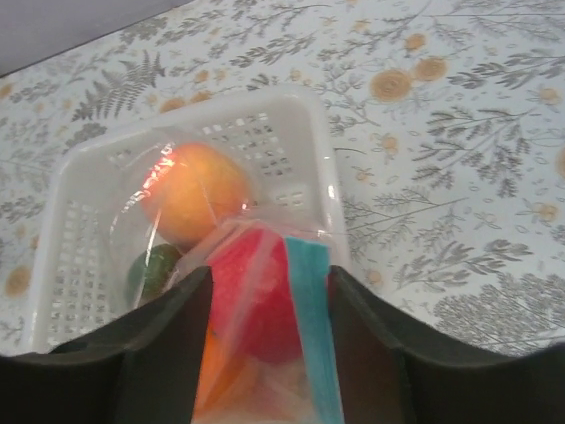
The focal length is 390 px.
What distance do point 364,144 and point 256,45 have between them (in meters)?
0.200

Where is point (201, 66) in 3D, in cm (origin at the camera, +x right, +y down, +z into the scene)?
(-10.3, -18.5, 50.2)

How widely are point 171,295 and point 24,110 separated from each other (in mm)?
636

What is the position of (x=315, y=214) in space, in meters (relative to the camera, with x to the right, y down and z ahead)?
(0.031, 0.003, 0.379)

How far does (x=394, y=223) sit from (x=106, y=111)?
412 millimetres

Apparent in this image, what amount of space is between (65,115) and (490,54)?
54.1cm

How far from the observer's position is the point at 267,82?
1.500ft

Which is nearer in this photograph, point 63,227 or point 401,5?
point 63,227

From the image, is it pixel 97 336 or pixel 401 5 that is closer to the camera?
pixel 97 336

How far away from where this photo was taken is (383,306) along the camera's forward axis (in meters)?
0.102

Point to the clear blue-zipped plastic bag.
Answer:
(243,331)

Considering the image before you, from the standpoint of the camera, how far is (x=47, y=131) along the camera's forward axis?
56.0cm

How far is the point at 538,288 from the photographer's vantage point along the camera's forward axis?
0.300 m

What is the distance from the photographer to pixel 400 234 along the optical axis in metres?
0.348

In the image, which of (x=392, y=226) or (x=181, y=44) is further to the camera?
(x=181, y=44)

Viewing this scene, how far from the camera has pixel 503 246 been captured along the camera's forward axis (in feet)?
1.043

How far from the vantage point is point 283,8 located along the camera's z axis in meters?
0.491

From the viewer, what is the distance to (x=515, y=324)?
11.66 inches
